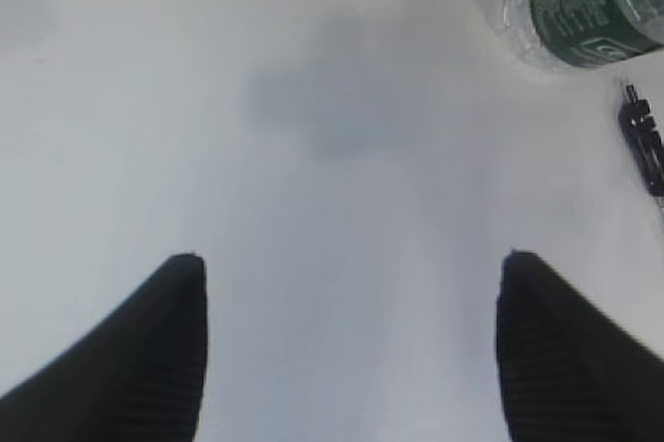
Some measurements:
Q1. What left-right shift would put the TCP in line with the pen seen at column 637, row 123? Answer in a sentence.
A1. I'd say 147 millimetres right.

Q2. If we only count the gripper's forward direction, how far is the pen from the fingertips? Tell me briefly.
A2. Approximately 239 millimetres.

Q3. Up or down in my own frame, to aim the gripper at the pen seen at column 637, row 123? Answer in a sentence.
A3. Move the gripper down.

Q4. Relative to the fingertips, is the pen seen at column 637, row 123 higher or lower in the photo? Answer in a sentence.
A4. In the photo, the pen seen at column 637, row 123 appears higher than the fingertips.

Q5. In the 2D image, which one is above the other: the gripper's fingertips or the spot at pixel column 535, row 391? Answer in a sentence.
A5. In the 2D image, the gripper's fingertips are above the spot at pixel column 535, row 391.

